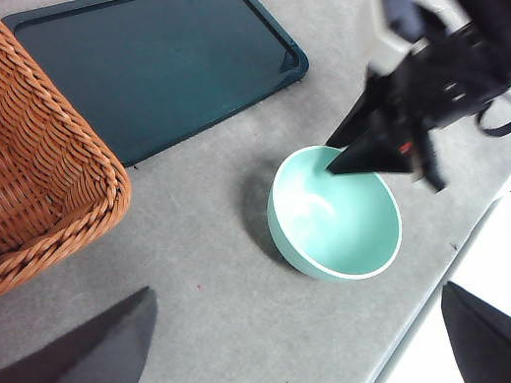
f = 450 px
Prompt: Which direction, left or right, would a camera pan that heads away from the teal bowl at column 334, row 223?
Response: left

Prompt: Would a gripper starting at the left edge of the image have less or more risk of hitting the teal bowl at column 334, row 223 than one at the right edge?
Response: less

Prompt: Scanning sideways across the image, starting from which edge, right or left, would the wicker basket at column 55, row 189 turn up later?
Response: right

